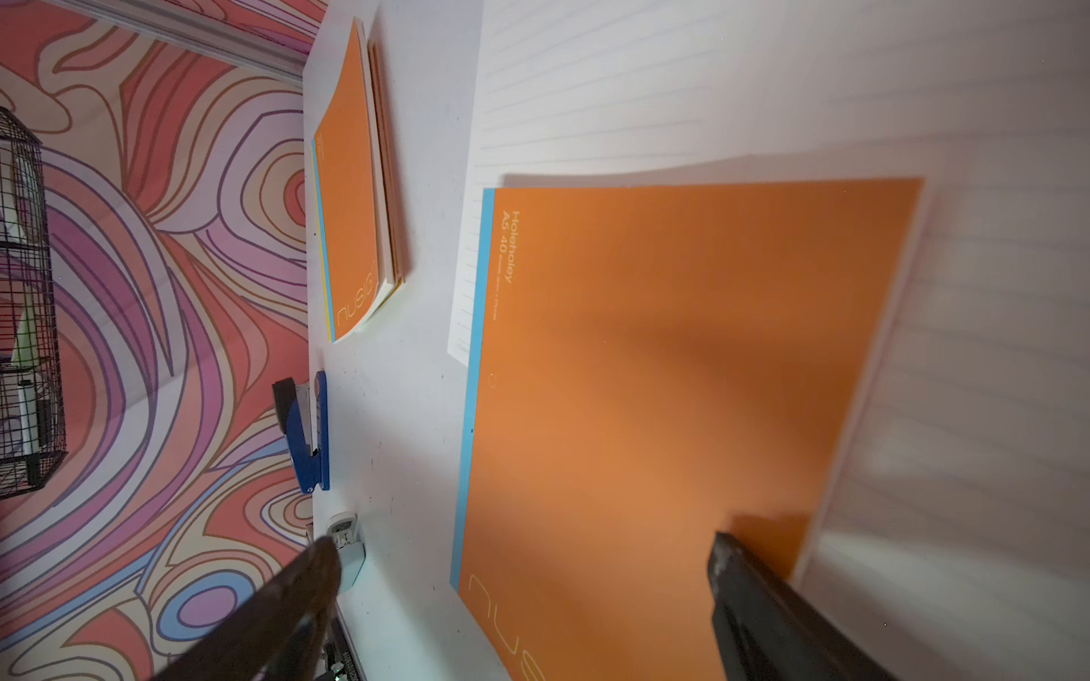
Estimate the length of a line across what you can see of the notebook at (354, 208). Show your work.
Physical size ≈ 22.8 cm
Edges: (343, 63), (364, 322)
Size in pixels = √((364 − 343)² + (322 − 63)²) = 260 px
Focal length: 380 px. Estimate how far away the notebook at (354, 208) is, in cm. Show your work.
Distance = focal length × physical size / size in pixels = 380 × 22.8 / 260 = 33.3 cm
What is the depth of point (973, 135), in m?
0.069
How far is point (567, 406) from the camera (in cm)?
14.6
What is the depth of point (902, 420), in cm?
7.9
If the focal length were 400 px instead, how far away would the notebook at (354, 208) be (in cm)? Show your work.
Distance = focal length × physical size / size in pixels = 400 × 22.8 / 260 = 35.1 cm
